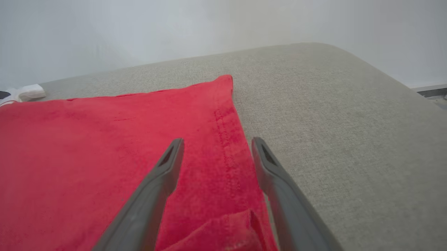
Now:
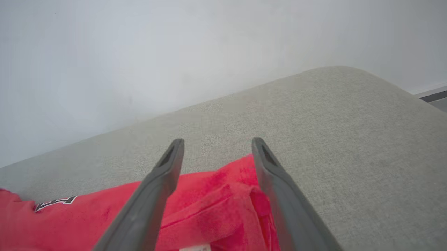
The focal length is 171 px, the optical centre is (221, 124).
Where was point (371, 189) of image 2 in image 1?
[347, 133]
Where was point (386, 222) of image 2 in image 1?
[360, 160]
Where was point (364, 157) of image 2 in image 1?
[341, 108]
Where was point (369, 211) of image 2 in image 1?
[345, 150]
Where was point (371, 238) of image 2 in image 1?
[346, 172]
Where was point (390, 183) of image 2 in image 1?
[365, 129]
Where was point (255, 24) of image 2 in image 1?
out of view
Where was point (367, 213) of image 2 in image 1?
[343, 152]
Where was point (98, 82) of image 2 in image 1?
[66, 30]
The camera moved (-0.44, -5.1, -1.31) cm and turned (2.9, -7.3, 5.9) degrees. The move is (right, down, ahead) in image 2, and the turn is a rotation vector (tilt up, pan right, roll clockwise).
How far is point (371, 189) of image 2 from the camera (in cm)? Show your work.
In image 1: (347, 133)
Lens distortion: too large to triangulate
Depth by eye ≈ 13.4 cm
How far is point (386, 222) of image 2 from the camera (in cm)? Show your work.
In image 1: (360, 160)
Lens distortion: too large to triangulate
Depth by eye ≈ 11.6 cm
